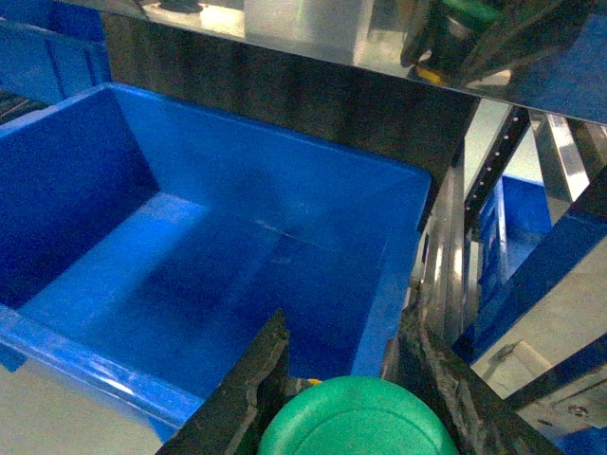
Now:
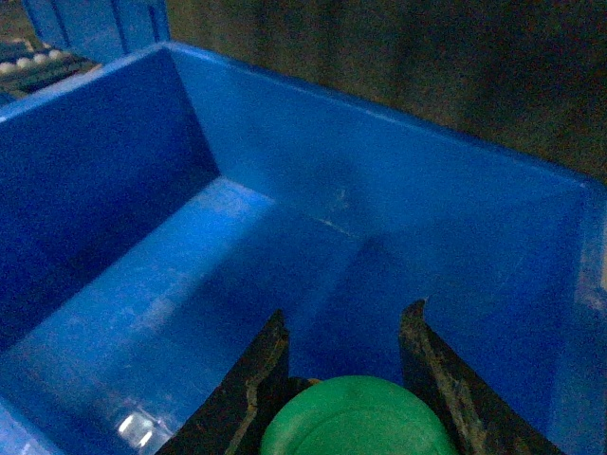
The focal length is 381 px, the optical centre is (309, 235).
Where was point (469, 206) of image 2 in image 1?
[350, 196]
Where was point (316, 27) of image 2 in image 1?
[229, 72]
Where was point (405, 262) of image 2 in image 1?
[314, 246]
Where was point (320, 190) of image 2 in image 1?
[243, 195]
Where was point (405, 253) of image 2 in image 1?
[313, 239]
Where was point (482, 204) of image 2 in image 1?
[358, 193]
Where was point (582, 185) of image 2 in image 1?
[414, 173]
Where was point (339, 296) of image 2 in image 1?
[263, 274]
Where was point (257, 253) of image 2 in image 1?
[196, 248]
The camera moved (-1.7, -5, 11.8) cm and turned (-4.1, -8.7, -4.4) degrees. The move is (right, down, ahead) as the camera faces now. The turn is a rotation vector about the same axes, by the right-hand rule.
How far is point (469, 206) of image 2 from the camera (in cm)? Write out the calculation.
In image 1: (350, 196)
Lens distortion: small
With the camera's turn undone = (350, 196) rotated by (4.1, 8.7, 4.4) degrees = (415, 172)
Parallax in x = 415 - 469 = -54 px
Pixels from centre = 415 - 309 = 106 px
Depth = (focal length * move right - pixels from centre * move ahead) / parallax = (381 * (-1.7) - 106 * 11.8) / (-54) = (-647.7 - 1250.8) / (-54) = -1898.5 / (-54) = 35.2 cm
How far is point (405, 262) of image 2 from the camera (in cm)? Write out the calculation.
In image 1: (314, 246)
Lens distortion: small
With the camera's turn undone = (314, 246) rotated by (4.1, 8.7, 4.4) degrees = (373, 221)
Parallax in y = 221 - 262 = -41 px
Pixels from centre = 221 - 235 = -14 px
Depth = (focal length * move down - pixels from centre * move ahead) / parallax = (381 * (-5) - (-14) * 11.8) / (-41) = (-1905 - (-165.2)) / (-41) = -1739.8 / (-41) = 42.4 cm
